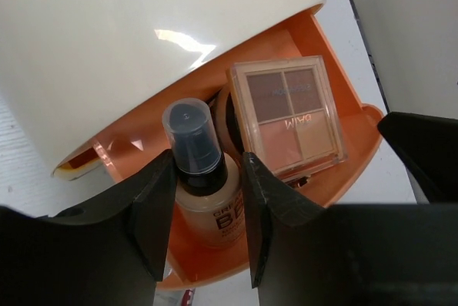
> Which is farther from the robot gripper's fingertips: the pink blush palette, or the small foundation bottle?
The pink blush palette.
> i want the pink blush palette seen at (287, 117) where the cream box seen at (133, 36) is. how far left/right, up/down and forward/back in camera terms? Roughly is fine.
Left: 75 millimeters, then up: 34 millimeters, then back: 42 millimeters.
